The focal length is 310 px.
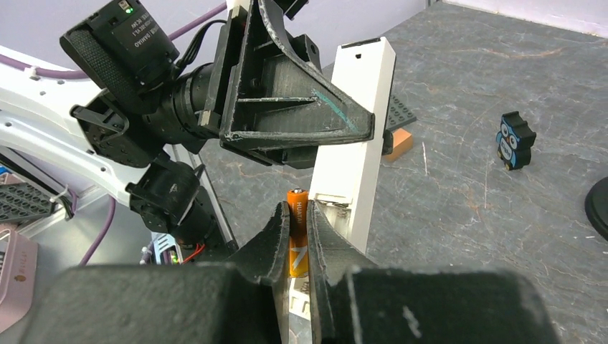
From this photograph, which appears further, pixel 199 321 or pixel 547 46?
pixel 547 46

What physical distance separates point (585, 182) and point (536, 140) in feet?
0.276

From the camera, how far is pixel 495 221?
0.380 meters

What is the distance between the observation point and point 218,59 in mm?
199

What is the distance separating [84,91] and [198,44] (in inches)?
5.76

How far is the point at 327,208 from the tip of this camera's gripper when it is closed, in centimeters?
1.7

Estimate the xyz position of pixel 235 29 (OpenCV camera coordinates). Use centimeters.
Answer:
(-4.4, -9.5, 20.3)

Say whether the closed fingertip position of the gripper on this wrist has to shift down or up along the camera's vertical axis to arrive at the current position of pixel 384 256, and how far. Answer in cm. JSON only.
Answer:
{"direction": "down", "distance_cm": 9.0}

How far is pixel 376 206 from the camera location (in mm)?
445

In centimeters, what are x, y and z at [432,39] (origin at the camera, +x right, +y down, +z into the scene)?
(28.7, -29.4, 67.8)

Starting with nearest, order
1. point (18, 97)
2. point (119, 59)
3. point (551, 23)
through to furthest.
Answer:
point (119, 59) < point (18, 97) < point (551, 23)

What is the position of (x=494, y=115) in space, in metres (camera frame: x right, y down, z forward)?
(0.304, -0.090, 0.488)

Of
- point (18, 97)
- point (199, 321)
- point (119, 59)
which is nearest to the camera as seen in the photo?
point (199, 321)

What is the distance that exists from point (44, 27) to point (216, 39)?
0.923 feet

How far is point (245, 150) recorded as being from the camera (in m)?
0.196

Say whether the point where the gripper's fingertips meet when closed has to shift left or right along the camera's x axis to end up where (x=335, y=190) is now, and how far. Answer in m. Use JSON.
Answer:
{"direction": "right", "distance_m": 0.018}

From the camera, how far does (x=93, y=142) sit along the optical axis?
0.291 meters

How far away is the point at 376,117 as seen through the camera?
160mm

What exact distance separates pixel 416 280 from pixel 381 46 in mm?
156

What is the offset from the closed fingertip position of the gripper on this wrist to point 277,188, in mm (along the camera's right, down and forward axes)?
(-42, 11, 379)

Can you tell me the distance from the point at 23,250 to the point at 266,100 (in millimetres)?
665

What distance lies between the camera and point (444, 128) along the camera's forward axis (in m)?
0.502

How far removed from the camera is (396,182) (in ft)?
1.514

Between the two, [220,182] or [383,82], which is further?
[220,182]

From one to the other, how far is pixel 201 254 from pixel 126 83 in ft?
1.027

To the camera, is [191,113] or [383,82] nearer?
[383,82]

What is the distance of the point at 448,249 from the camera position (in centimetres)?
37.5
